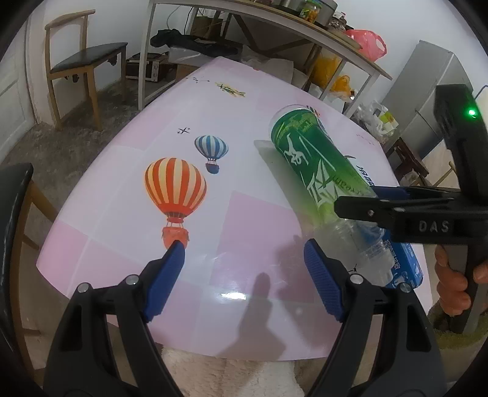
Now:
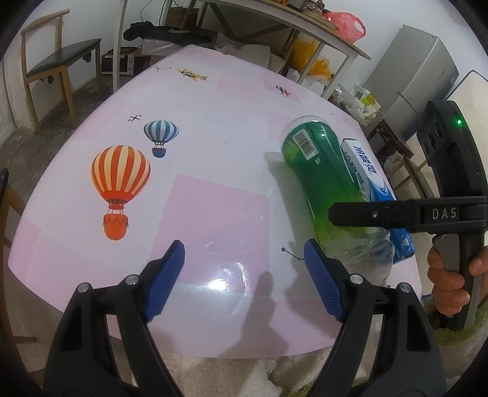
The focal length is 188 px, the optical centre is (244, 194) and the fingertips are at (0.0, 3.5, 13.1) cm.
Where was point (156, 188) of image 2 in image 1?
[213, 204]
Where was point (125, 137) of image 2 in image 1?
[176, 149]
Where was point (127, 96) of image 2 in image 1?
[169, 106]
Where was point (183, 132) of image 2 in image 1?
[232, 149]
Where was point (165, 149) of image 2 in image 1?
[218, 165]
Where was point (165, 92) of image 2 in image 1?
[209, 107]
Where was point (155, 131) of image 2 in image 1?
[206, 147]
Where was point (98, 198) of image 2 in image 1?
[154, 209]
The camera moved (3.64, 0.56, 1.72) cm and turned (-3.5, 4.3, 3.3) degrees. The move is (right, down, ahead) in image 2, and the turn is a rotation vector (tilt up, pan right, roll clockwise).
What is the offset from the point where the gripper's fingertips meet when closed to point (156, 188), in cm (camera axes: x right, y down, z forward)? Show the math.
Same point in image 1: (213, 204)
Lens distortion: too large to triangulate
Depth ≈ 15.0 cm
Right of the camera ≈ -7.7 cm
Down from the camera ≈ -0.5 cm
From the fingertips = (right, down, depth) − fingertips = (-7.7, -0.5, 15.0) − (0.0, 3.5, 13.1) = (-7.7, -4.0, 1.9) cm
Between the fingers? no
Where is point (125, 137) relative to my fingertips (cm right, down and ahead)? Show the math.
Same point in image 1: (176, 149)
Lens distortion: too large to triangulate
Depth ≈ 16.5 cm
Right of the camera ≈ -12.8 cm
Down from the camera ≈ -6.2 cm
From the fingertips = (right, down, depth) − fingertips = (-12.8, -6.2, 16.5) − (0.0, 3.5, 13.1) = (-12.8, -9.7, 3.4) cm
Between the fingers? no
